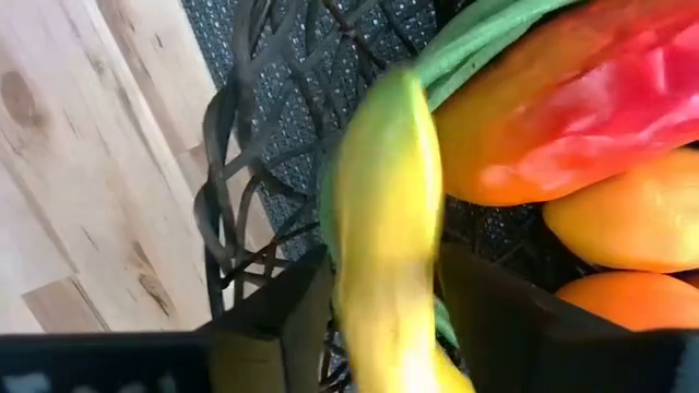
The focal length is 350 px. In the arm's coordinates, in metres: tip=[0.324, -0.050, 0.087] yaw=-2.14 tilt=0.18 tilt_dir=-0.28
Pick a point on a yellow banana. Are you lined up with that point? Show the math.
Yellow banana: at (383, 197)
Spot straight below the gripper: (390, 256)
Gap right in the picture ~ -0.003 m
Gap up in the picture ~ 0.019 m
Picture right, in the arm's axes = (cos(yaw), sin(yaw)) = (cos(-2.14), sin(-2.14)) = (-0.539, -0.842)
Picture up, in the arm's axes = (-sin(yaw), cos(yaw)) = (0.842, -0.539)
Move = gap right * picture right + gap up * picture up = -0.003 * (-0.539, -0.842) + 0.019 * (0.842, -0.539) = (0.018, -0.008) m
Goal = tip + move = (0.324, -0.050) + (0.018, -0.008) = (0.342, -0.058) m
Length of the move = sqrt(0.018**2 + (-0.008)**2) = 0.01970 m
Lined up (within 0.02 m)? 0.01970 < 0.02, so yes
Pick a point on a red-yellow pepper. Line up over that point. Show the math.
Red-yellow pepper: at (590, 98)
Spot straight below the gripper: (390, 256)
Gap right in the picture ~ 0.066 m
Gap up in the picture ~ 0.048 m
Picture right, in the arm's axes = (cos(yaw), sin(yaw)) = (cos(-2.14), sin(-2.14)) = (-0.539, -0.842)
Picture up, in the arm's axes = (-sin(yaw), cos(yaw)) = (0.842, -0.539)
Move = gap right * picture right + gap up * picture up = 0.066 * (-0.539, -0.842) + 0.048 * (0.842, -0.539) = (0.005, -0.081) m
Goal = tip + move = (0.324, -0.050) + (0.005, -0.081) = (0.329, -0.131) m
Length of the move = sqrt(0.005**2 + (-0.081)**2) = 0.081 m
Lined up before the move (within 0.02 m)? 0.081 >= 0.02, so no
